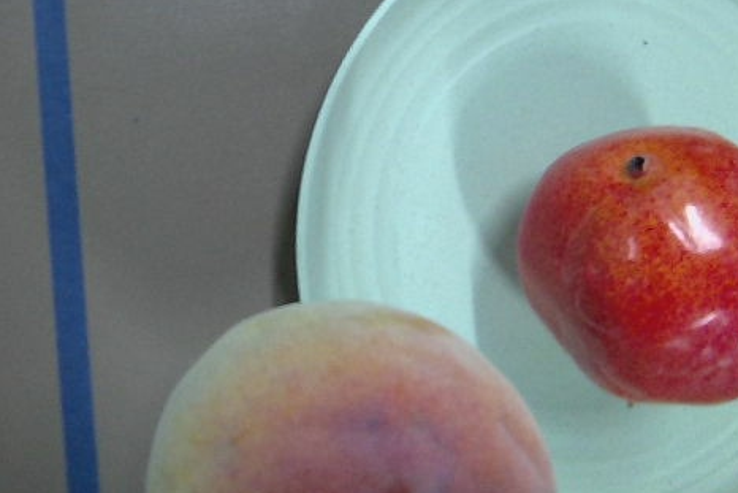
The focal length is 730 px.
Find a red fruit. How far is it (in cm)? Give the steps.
Pixel: (651, 248)
Edge pixels: (650, 129), (650, 400)
Span in pixels = 400 - 129 = 271 px
Physical span ≈ 7.4 cm
Distance from the camera = focal length × physical span / span in pixels = 730 × 7.4 / 271 = 19.9 cm
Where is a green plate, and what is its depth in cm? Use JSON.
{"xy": [599, 10], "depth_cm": 26.3}
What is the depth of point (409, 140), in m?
0.25
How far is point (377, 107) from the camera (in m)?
0.24
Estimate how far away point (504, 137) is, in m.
0.26
